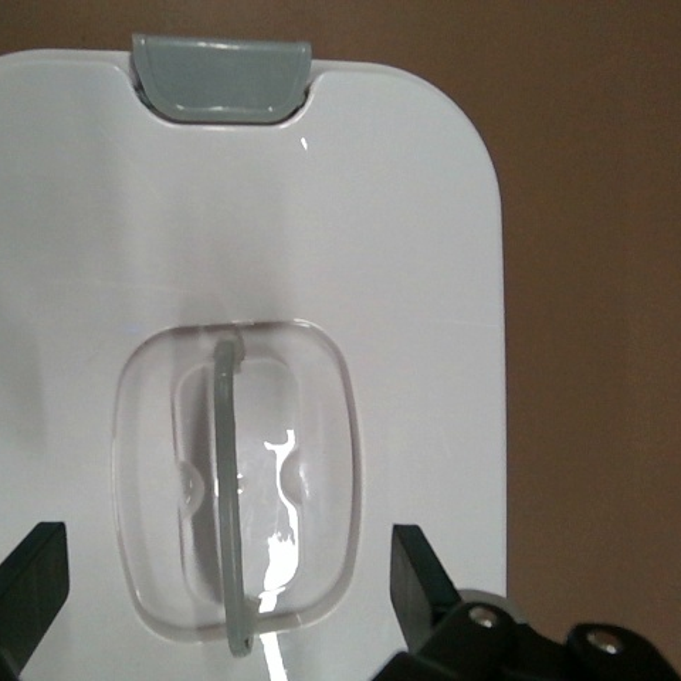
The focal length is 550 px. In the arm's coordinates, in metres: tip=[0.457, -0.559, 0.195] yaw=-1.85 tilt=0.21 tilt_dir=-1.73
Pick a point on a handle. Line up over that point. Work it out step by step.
Handle: at (231, 497)
Where the gripper would land: (212, 504)
Error right in the picture ≈ 0.007 m
Error up in the picture ≈ 0.003 m
Picture right, in the arm's axes = (cos(yaw), sin(yaw)) = (cos(-1.85), sin(-1.85)) = (-0.276, -0.961)
Picture up, in the arm's axes = (-sin(yaw), cos(yaw)) = (0.961, -0.276)
Move = error right * picture right + error up * picture up = 0.007 * (-0.276, -0.961) + 0.003 * (0.961, -0.276) = (0.001, -0.008) m
New position = tip + move = (0.457, -0.559) + (0.001, -0.008) = (0.458, -0.567) m
Length of the move = sqrt(0.001^2 + (-0.008)^2) = 0.008 m
Lined up already (within 0.02 m)? 0.008 < 0.02, so yes
